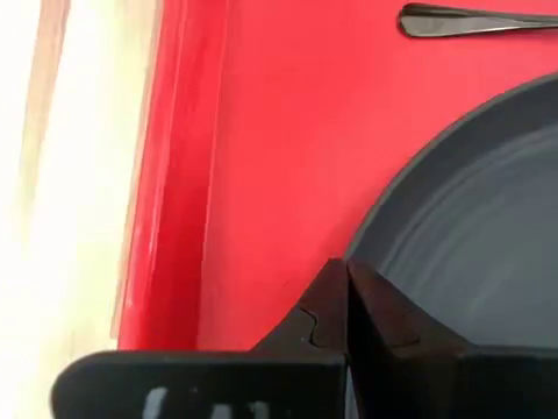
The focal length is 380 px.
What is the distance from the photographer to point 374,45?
154 millimetres

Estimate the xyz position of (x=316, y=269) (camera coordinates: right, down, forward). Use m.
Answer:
(0.014, 0.022, 0.139)

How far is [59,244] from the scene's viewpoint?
0.162 metres

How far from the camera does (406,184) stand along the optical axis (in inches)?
4.61

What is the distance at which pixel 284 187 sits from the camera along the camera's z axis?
5.80 inches

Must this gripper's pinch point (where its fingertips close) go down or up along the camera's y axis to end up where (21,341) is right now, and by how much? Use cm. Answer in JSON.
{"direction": "down", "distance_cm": 3.3}

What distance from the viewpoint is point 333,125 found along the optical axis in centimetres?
15.0

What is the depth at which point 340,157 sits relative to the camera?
147 millimetres

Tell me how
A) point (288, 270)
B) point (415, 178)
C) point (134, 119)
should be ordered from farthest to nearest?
point (134, 119) > point (288, 270) > point (415, 178)

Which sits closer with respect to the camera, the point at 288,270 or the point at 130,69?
the point at 288,270

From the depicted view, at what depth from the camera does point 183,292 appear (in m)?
0.137

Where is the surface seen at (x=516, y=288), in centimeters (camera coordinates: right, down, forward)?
(8.2, 2.7, 12.5)

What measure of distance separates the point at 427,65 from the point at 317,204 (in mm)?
71

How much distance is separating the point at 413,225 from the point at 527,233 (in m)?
0.043

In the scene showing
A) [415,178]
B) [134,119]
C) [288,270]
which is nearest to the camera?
[415,178]

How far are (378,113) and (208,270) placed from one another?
0.293ft

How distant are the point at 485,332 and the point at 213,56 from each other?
146 millimetres

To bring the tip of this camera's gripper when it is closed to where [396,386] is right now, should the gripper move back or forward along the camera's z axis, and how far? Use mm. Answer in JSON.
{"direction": "back", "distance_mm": 50}

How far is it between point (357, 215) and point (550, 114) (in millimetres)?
75

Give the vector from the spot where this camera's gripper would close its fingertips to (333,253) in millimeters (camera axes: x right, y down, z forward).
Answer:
(2, -4, 32)

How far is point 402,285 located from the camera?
123mm

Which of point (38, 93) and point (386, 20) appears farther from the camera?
point (38, 93)

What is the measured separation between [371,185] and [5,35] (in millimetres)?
184

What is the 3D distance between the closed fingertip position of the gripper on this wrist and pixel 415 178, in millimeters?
41

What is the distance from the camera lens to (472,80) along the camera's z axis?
0.476ft

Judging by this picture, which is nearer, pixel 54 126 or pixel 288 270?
pixel 288 270

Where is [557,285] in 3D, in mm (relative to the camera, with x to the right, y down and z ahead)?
(97, 27, 124)
